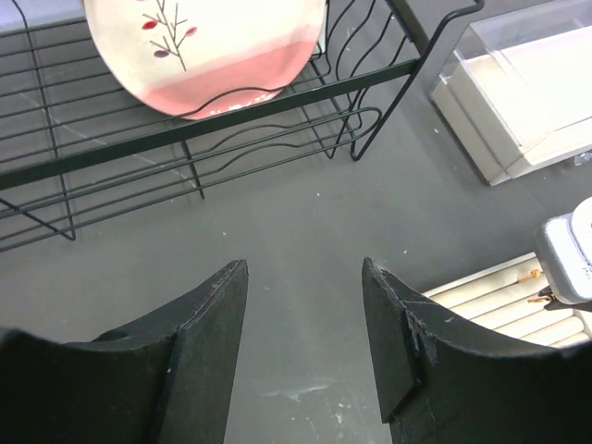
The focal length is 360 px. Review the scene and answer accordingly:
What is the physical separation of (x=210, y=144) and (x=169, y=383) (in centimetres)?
34.7

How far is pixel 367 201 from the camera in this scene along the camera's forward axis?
384mm

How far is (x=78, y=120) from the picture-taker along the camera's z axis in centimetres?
38.0

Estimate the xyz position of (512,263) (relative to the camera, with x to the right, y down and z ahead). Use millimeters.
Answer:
(207, 40, 349)

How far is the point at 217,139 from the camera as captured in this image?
0.390 meters

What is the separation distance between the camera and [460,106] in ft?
1.303

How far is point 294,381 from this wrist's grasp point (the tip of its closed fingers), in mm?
202

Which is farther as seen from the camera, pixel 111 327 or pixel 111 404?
pixel 111 327

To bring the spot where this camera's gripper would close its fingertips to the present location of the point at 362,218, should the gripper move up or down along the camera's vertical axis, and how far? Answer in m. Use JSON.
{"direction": "up", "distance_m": 0.023}

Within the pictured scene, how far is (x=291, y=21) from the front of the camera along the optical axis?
0.351 metres

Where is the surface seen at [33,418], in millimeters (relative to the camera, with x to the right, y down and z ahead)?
(-29, 22, 39)

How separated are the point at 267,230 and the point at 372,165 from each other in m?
0.139

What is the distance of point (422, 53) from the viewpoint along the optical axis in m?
0.266

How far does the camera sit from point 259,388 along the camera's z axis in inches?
12.13

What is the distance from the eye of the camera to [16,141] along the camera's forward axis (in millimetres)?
368

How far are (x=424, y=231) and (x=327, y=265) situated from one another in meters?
0.109

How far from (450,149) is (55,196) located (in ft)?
1.390

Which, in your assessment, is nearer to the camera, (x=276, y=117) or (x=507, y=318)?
(x=507, y=318)

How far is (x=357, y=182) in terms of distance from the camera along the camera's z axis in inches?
15.38

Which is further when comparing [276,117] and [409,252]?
[276,117]

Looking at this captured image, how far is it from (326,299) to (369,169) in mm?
151

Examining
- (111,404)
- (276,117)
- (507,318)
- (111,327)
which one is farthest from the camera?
(276,117)

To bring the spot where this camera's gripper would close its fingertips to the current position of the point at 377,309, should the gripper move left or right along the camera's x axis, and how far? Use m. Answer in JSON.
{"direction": "right", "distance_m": 0.024}

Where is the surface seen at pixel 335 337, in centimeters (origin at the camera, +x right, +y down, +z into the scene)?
(3.2, 10.5, 33.0)

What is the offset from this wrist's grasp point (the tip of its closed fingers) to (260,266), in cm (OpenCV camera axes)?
(-4.0, 2.3, 19.8)

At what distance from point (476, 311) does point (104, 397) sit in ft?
1.139

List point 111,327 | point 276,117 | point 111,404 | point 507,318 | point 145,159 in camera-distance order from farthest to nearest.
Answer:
point 276,117 > point 145,159 > point 507,318 > point 111,327 > point 111,404
